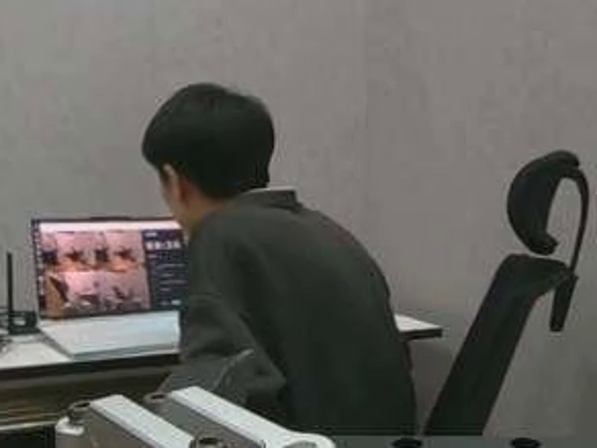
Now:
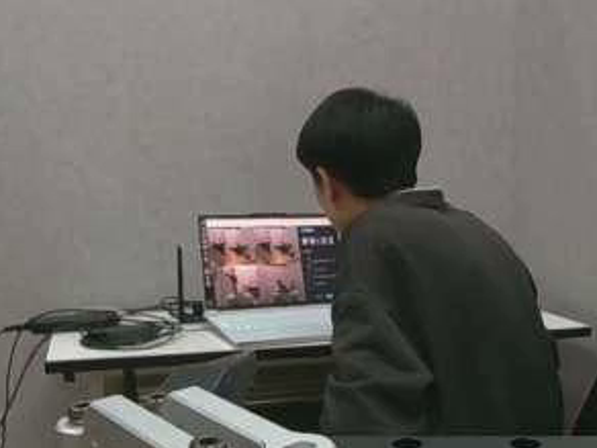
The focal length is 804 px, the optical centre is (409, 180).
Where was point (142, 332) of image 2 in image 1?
out of view
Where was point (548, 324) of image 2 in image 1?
[401, 325]
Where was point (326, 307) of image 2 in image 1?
[173, 314]
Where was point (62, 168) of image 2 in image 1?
out of view
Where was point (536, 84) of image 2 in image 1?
[388, 88]
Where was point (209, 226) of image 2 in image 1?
[43, 230]
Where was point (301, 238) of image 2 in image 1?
[145, 242]
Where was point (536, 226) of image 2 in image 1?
[388, 228]
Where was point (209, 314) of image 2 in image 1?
[43, 324]
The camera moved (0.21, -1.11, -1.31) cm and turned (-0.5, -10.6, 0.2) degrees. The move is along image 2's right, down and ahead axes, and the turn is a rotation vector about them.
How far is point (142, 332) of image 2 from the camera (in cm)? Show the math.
Match in image 1: out of view, so can't triangulate
Depth by eye ≈ 168.3 cm
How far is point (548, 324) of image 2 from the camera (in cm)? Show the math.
Match in image 1: (401, 325)
Lens distortion: small
Without the rotation = (401, 325) rotated by (0.5, 10.6, -0.2) degrees = (552, 320)
Disparity in x = 552 − 548 = 4 px, too small to triangulate
Depth by eye ≈ 198.6 cm
